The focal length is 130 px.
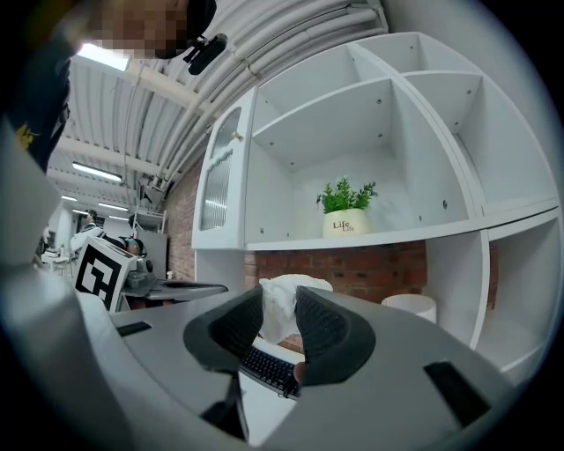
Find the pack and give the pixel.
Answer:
[279, 307]

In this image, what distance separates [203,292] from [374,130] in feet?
1.76

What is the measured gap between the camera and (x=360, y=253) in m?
0.41

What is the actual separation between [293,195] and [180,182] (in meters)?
2.62

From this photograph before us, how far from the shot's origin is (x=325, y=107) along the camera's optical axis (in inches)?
9.90

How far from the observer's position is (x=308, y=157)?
44.2 centimetres

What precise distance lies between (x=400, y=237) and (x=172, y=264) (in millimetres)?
2552

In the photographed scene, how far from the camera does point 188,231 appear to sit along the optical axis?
1371 millimetres

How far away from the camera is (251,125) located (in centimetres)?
35.7

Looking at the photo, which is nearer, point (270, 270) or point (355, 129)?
point (355, 129)

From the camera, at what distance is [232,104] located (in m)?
0.99

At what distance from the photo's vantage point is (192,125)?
4.267 ft

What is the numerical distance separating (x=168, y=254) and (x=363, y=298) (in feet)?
9.12

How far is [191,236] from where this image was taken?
1.28m

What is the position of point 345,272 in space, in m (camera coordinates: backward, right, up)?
(-0.427, 0.224, -0.176)

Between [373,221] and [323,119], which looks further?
[373,221]

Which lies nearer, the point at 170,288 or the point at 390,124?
the point at 170,288

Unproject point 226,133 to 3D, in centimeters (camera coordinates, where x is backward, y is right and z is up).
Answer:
(-45.0, -22.0, 35.5)
